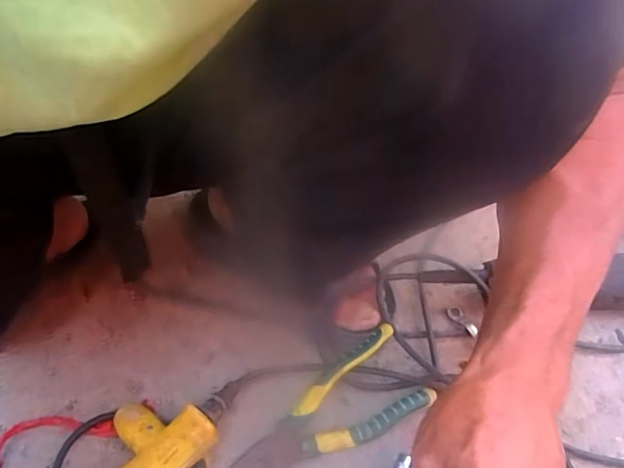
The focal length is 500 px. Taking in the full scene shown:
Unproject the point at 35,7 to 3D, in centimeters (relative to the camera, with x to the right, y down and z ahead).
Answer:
(-10.5, -8.6, 19.0)

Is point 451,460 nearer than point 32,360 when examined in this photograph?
Yes

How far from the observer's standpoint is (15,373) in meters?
0.474

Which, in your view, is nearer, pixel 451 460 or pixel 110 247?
pixel 451 460

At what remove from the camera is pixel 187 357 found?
1.627 ft

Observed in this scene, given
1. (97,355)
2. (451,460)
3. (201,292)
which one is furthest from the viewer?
(201,292)

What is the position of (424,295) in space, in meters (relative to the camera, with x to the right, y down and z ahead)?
(0.122, 0.069, 0.562)

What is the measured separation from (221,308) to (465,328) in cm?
25.9

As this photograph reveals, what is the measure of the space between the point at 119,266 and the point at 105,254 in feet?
0.076

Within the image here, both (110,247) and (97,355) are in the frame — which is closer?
(97,355)

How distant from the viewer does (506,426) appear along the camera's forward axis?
0.881 feet

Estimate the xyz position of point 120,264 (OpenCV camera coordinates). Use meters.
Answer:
(-0.220, 0.036, 0.561)

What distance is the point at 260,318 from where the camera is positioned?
525 millimetres

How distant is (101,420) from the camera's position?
0.439 m

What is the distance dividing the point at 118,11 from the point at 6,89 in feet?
0.238

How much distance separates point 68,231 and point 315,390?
0.332 m

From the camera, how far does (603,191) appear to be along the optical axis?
1.121ft

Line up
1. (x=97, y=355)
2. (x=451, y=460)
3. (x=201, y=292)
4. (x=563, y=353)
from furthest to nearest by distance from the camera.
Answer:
(x=201, y=292)
(x=97, y=355)
(x=563, y=353)
(x=451, y=460)

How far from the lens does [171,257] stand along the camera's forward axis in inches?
22.52

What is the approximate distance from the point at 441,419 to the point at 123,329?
1.162ft

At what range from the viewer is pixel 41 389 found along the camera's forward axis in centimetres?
46.0

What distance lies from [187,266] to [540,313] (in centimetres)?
38.1

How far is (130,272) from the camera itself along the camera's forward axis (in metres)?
0.558
